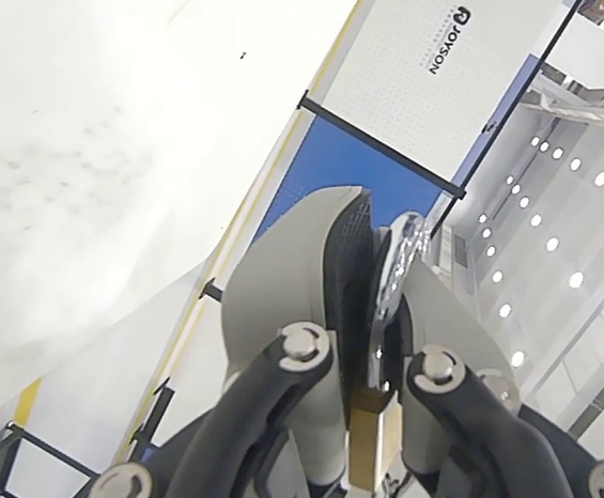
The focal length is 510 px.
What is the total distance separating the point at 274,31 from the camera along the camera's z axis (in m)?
0.42

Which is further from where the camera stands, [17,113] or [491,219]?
[491,219]

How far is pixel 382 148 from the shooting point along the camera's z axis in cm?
325.9

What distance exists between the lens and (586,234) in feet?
33.30

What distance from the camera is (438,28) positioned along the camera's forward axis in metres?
2.90

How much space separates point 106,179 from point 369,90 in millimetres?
3040

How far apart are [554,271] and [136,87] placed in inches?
457.86

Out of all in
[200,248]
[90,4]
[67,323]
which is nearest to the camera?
[90,4]

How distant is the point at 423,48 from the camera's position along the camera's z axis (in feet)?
9.72

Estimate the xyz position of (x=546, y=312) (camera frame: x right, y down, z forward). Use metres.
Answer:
(5.174, 1.363, 10.231)

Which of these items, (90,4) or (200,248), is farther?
(200,248)

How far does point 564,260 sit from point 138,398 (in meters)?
9.31

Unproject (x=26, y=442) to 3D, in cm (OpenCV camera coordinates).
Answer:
(-125.7, 88.8, 251.3)

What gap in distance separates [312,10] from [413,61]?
2.78 metres

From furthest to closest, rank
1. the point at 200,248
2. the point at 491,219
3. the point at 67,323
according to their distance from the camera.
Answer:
the point at 491,219 → the point at 200,248 → the point at 67,323

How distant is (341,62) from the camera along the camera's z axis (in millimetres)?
3154

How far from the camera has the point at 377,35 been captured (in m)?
3.02

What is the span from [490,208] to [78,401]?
11433mm

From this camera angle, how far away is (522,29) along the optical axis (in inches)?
107.87

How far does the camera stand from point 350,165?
3.37 meters

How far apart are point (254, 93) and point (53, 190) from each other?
0.24 meters

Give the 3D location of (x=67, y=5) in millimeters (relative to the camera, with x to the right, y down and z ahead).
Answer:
(-91, -94, 208)

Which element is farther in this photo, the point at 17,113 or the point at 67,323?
the point at 67,323
